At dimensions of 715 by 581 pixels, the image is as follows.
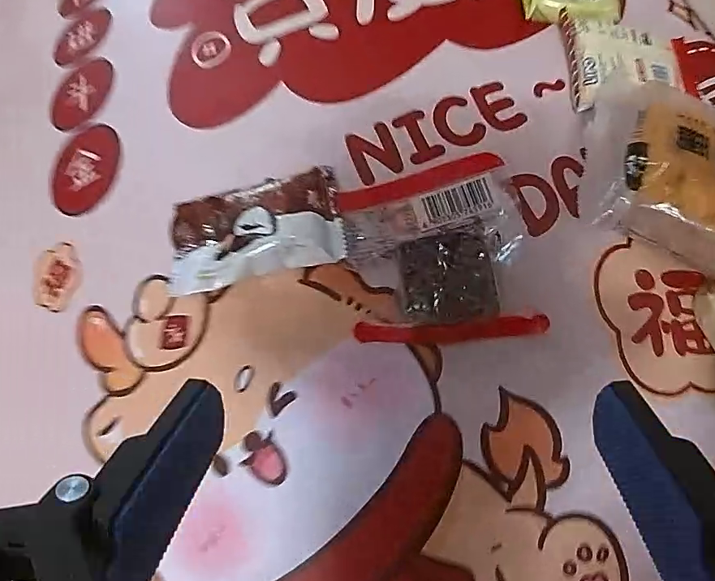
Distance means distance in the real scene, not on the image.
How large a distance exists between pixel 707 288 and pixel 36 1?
552mm

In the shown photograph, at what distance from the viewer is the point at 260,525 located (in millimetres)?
194

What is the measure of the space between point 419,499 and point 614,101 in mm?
193

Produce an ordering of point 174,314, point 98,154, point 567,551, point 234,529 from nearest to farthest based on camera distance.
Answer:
point 567,551 < point 234,529 < point 174,314 < point 98,154

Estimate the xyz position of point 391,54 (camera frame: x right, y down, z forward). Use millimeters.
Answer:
(17, -130, 254)

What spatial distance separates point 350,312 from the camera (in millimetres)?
216

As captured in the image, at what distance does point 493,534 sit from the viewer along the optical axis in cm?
18.1

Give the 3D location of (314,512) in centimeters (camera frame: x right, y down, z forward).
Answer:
(-1.9, 9.2, 19.3)

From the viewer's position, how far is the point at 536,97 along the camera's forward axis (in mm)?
235

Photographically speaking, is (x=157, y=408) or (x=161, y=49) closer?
(x=157, y=408)

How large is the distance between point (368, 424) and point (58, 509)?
5.62 inches

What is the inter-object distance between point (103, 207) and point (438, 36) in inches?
8.33

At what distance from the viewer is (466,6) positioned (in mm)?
260

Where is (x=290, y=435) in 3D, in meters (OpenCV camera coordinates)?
(-0.029, 0.061, 0.204)

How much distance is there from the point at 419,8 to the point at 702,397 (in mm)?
262

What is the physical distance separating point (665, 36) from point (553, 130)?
121 mm

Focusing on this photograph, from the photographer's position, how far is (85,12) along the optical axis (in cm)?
31.1

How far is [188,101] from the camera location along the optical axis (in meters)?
0.263

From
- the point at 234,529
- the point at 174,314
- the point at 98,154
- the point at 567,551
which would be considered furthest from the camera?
the point at 98,154

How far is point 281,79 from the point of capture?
25.8 centimetres

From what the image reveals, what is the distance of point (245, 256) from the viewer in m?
0.215

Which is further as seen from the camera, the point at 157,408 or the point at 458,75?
the point at 458,75

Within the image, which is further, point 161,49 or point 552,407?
point 161,49
